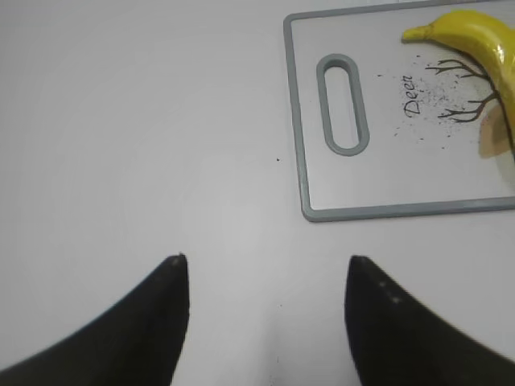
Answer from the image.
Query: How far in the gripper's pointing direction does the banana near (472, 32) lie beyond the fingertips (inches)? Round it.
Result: 11in
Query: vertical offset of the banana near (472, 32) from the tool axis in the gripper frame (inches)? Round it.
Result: up 3in
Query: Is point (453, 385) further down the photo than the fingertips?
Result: yes
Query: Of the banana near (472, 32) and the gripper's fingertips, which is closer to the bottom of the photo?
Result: the gripper's fingertips
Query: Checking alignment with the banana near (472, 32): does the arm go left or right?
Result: right
